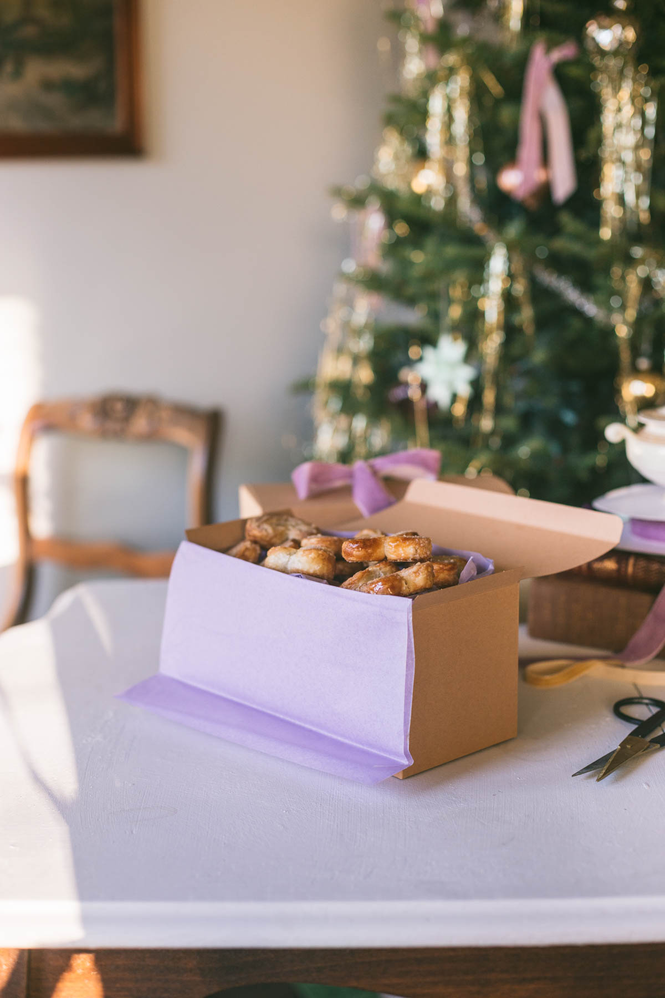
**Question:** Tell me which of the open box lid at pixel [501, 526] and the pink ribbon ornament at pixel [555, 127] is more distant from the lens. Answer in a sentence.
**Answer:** Between the pink ribbon ornament at pixel [555, 127] and the open box lid at pixel [501, 526], the one that lies farther from the camera is the pink ribbon ornament.

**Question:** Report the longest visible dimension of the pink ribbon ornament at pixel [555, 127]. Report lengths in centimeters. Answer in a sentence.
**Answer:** Lengthwise, the pink ribbon ornament at pixel [555, 127] comes in at around 23.5 cm.

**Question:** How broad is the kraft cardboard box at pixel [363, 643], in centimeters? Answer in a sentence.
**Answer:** Side to side, the width of the kraft cardboard box at pixel [363, 643] is about 19.6 cm.

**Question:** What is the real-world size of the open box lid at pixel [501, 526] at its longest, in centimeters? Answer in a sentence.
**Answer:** At its longest, the open box lid at pixel [501, 526] measures roughly 22.4 cm.

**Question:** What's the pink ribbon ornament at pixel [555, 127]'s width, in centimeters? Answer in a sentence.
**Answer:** The span of the pink ribbon ornament at pixel [555, 127] from edge to edge is 7.4 cm.

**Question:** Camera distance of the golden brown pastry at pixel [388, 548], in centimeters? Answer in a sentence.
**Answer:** From where the picture was taken, the golden brown pastry at pixel [388, 548] is about 106.6 cm away.

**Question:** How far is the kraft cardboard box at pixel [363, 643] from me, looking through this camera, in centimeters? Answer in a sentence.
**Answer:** The z-distance from the camera to the kraft cardboard box at pixel [363, 643] is 96.9 cm.

